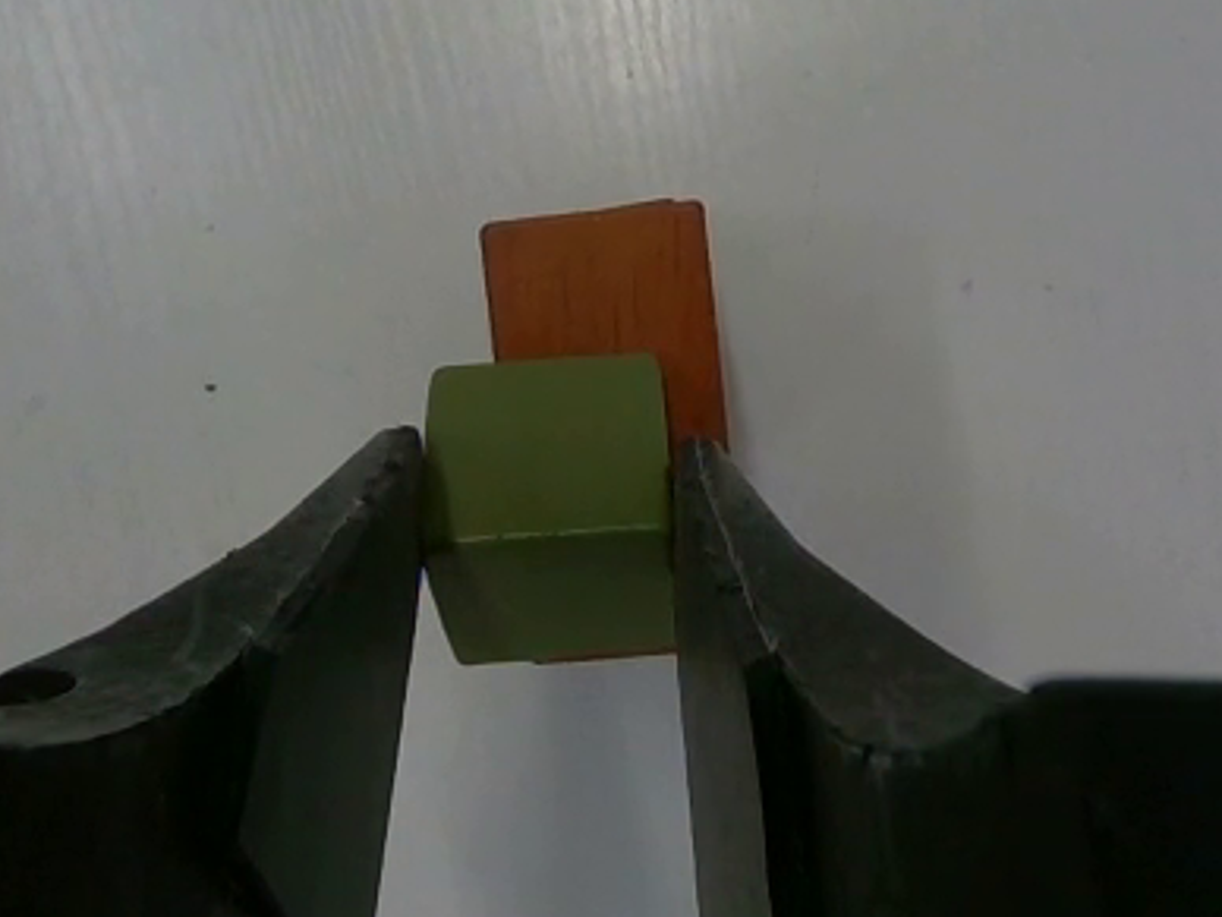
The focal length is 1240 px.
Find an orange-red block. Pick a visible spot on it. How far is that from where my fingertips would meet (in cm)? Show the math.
Where the fingertips would meet: at (546, 465), depth ≈ 14.9 cm
Orange-red block: at (606, 316), depth ≈ 16.2 cm
Ahead = object depth − fingertip depth = 16.2 − 14.9 = 1.3 cm
Right of the fingertips ≈ 0.7 cm
Down from the fingertips ≈ -1.8 cm
Total distance = √(ahead² + right² + down²) = √(1.3² + 0.7² + (-1.8)²) = 2.3 cm
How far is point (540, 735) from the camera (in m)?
0.24
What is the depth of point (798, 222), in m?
0.23
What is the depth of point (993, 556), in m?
0.23
